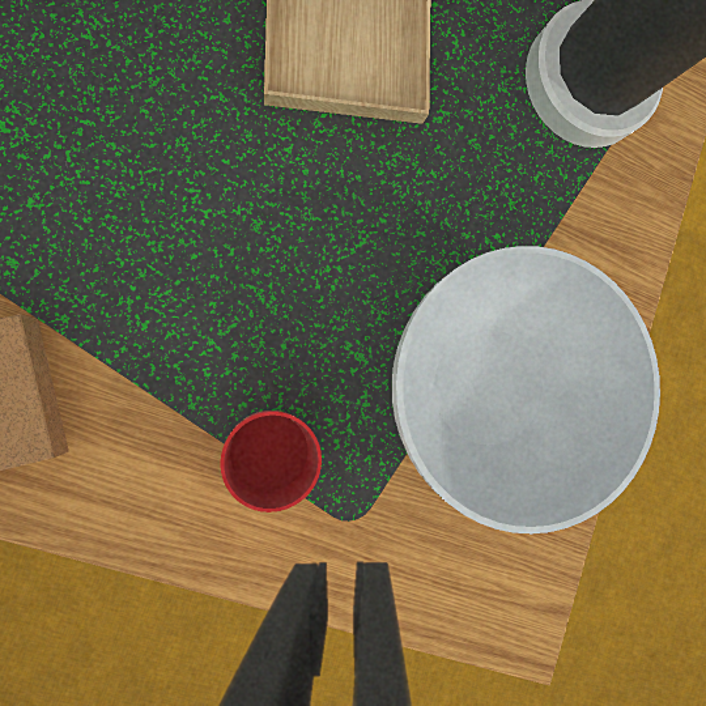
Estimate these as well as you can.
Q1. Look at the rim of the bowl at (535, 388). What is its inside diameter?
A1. 14.0cm

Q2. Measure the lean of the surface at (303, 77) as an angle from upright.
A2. 90°

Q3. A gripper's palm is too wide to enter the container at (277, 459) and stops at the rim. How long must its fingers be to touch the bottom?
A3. 3.9cm

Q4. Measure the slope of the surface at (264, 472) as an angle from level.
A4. 0°

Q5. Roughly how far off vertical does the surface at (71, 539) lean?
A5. 90°

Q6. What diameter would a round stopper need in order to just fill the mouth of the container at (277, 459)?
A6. 4.6cm

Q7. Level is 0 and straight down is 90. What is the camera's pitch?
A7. 80°

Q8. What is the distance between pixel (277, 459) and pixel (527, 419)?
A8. 15.3cm

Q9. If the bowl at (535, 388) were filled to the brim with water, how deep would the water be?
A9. 5.8cm

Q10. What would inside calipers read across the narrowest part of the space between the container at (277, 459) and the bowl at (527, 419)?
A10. 4.1cm

